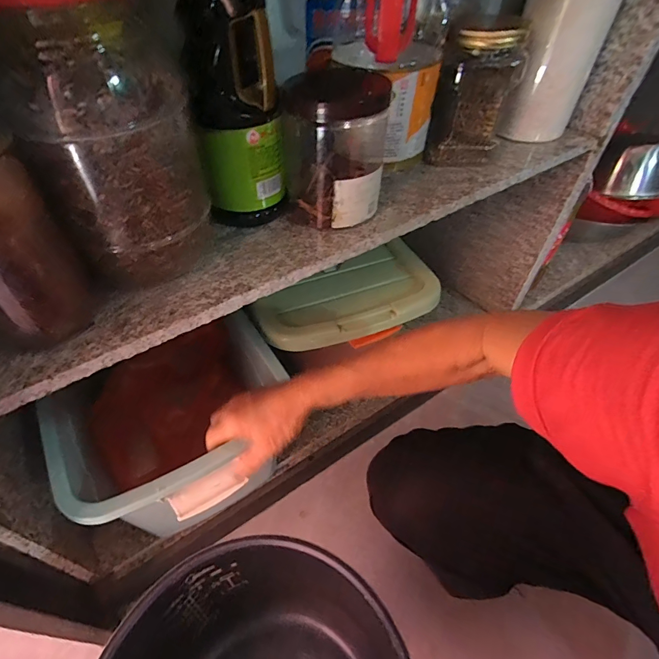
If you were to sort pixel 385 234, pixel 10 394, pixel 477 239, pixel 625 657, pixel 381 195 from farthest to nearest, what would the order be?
pixel 477 239 → pixel 625 657 → pixel 381 195 → pixel 385 234 → pixel 10 394

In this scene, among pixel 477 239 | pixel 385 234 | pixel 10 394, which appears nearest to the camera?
pixel 10 394

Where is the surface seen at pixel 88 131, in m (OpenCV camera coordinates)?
(-0.153, -0.125, 0.240)

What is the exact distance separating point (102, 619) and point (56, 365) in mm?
430

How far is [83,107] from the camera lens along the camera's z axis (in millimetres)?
233

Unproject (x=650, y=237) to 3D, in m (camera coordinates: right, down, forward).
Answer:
(0.802, -0.227, 1.070)

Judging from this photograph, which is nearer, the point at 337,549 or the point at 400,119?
the point at 400,119

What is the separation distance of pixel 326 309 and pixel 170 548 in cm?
41.0

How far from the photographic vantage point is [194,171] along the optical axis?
1.036ft

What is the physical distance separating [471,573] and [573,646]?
315 millimetres

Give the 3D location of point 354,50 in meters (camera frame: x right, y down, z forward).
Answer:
(0.026, -0.314, 0.462)

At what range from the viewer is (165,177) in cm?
28.6

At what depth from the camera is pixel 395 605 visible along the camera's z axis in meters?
0.551

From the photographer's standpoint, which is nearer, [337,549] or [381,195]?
[381,195]

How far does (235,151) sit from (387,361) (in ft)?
0.776

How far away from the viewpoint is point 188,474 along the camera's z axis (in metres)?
0.381

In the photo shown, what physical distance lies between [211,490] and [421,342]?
27.7 cm

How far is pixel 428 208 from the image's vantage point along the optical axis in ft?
1.466

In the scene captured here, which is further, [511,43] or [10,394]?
[511,43]

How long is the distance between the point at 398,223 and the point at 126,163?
0.885 ft

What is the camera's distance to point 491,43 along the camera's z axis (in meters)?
0.431

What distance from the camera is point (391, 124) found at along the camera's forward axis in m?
0.419

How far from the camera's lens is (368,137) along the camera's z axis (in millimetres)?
427
